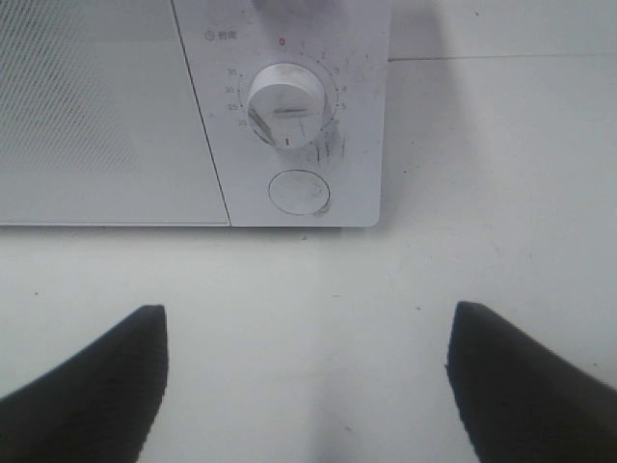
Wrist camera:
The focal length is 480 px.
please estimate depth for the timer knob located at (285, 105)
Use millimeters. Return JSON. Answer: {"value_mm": 218}
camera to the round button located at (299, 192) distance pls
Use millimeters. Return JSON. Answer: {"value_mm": 277}
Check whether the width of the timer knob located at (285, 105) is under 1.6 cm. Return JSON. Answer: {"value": false}
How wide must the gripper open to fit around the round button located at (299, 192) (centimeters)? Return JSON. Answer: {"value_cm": 3.5}
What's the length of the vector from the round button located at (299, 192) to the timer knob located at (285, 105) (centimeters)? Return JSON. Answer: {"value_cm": 7.0}
